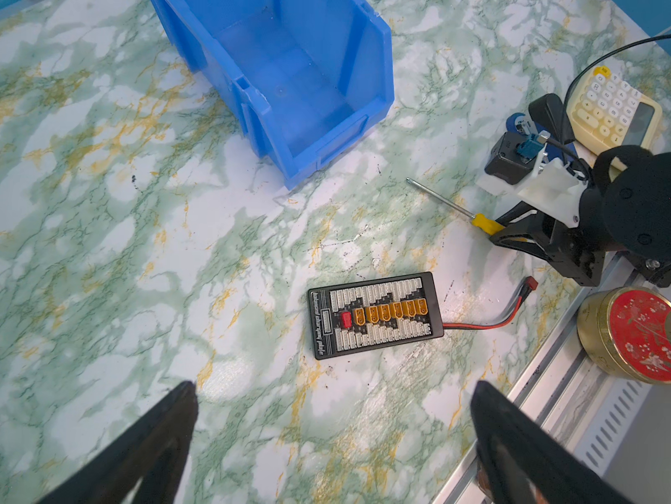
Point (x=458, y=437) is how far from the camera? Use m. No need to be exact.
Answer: approximately 0.32 m
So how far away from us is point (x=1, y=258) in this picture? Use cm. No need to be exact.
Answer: approximately 28 cm
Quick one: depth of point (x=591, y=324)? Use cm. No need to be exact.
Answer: approximately 35 cm
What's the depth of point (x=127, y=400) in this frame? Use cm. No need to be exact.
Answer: approximately 28 cm
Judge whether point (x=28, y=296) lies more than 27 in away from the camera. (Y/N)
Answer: N
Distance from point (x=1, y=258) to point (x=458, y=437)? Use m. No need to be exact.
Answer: approximately 0.51 m
